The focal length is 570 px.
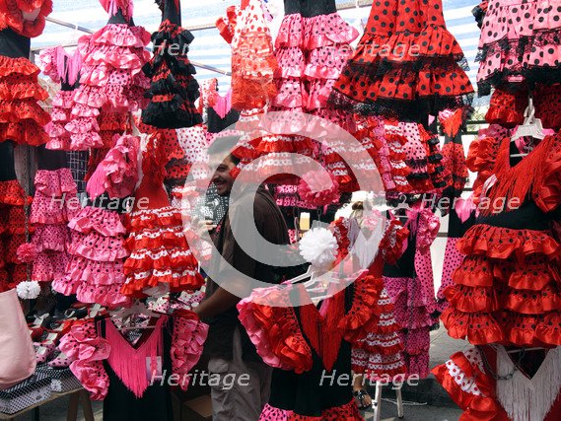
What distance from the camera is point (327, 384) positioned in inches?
86.0

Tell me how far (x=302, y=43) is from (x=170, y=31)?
1.89 feet

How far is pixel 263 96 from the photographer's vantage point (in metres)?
2.45

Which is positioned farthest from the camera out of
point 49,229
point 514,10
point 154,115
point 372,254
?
point 49,229

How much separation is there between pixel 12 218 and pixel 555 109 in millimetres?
3859

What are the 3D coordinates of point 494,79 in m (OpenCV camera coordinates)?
(0.75, -0.46, 2.00)

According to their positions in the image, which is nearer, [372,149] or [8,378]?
[8,378]

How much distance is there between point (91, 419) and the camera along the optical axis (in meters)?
3.69

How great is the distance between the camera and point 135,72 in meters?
2.65

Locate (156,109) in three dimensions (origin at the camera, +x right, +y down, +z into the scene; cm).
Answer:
(-52, -42, 241)

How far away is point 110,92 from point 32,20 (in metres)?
1.59

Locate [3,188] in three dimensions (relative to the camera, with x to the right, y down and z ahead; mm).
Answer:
(-2093, -164, 4329)

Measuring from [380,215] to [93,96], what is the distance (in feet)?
5.53

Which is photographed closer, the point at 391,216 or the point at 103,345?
the point at 103,345

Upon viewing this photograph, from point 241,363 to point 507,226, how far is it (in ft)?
4.80

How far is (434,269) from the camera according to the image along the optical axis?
297 inches

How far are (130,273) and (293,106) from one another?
3.27 ft

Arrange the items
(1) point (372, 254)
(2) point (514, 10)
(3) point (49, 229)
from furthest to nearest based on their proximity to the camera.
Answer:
(3) point (49, 229)
(1) point (372, 254)
(2) point (514, 10)

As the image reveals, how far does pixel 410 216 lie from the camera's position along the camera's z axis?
4.46 meters

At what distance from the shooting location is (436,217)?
4.42 m

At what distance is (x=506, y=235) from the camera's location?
2092 millimetres

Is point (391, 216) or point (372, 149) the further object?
point (391, 216)

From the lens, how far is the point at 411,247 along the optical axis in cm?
453
